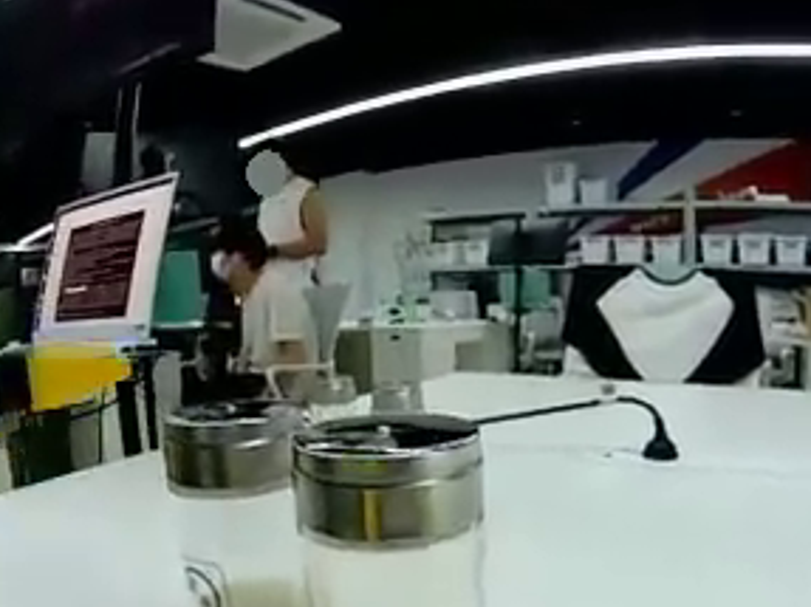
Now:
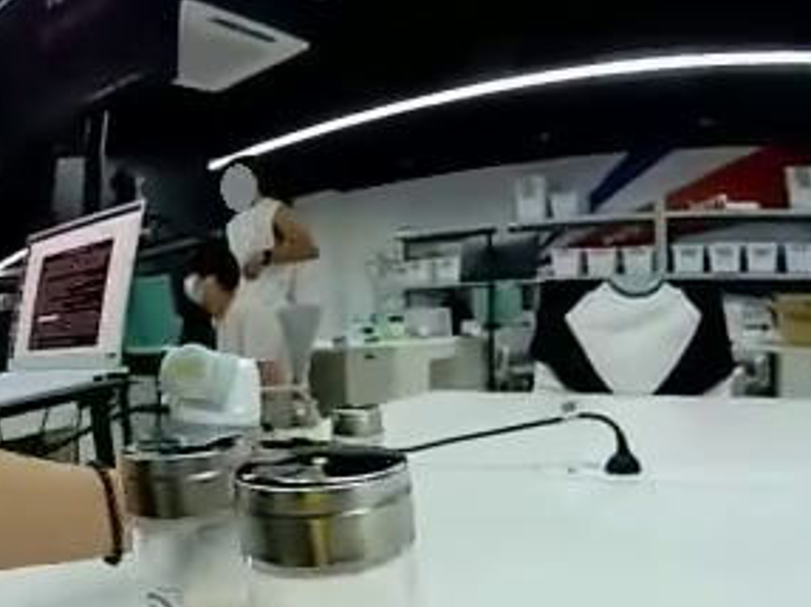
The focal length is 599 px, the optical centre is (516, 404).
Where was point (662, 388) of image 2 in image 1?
[693, 376]
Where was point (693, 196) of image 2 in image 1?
[723, 187]
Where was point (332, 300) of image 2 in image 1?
[358, 280]
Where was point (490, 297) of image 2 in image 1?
[517, 282]
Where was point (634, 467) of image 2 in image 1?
[671, 453]
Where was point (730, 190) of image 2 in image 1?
[760, 182]
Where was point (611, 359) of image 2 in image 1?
[643, 346]
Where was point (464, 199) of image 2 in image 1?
[495, 182]
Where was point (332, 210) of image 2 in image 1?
[362, 190]
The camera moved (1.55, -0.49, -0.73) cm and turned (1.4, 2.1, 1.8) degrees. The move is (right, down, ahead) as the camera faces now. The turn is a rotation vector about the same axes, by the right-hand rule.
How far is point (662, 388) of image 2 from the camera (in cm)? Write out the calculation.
In image 1: (693, 376)
Lens distortion: small
With the camera's turn undone = (693, 376) rotated by (-1.4, -2.1, -1.8) degrees = (668, 386)
Disparity in x = 668 − 662 = 6 px, too small to triangulate
Depth by eye ≈ 134.7 cm
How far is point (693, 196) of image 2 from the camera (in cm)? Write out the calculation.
In image 1: (723, 187)
Lens distortion: too large to triangulate
Depth by eye ≈ 486.5 cm
